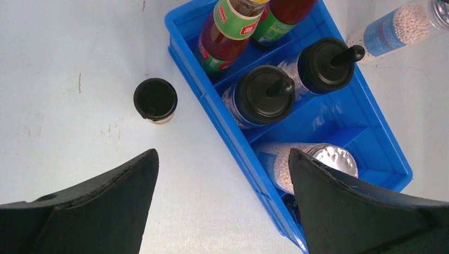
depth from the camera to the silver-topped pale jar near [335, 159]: 8.1 in
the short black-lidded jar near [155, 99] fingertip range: 4.1 in
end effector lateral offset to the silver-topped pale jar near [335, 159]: 4.0 in to the right
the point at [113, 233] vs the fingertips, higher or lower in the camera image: lower
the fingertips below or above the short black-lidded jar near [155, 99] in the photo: below
